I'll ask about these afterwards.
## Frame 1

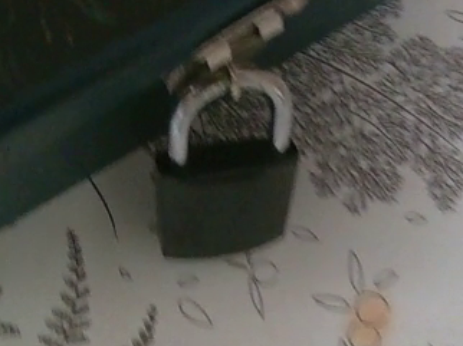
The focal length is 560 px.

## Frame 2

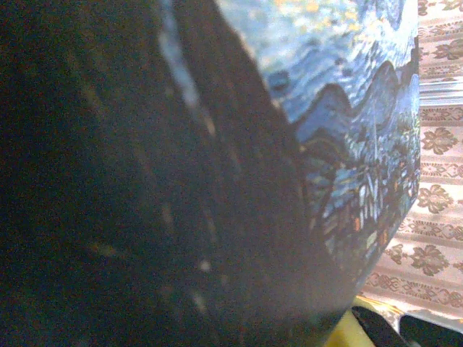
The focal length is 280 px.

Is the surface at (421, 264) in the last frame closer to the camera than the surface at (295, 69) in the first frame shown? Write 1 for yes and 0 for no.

0

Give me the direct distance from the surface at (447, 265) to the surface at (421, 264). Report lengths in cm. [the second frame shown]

4.8

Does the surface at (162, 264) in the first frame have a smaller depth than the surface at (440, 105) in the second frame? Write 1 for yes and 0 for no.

1

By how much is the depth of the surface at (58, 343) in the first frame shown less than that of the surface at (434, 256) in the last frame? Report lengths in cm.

48.7

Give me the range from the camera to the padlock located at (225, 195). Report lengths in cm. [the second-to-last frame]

12.3

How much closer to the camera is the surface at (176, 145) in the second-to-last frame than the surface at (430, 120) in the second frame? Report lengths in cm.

57.3

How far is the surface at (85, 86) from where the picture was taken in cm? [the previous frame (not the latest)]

7.3

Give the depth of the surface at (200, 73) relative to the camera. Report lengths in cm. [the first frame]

10.5

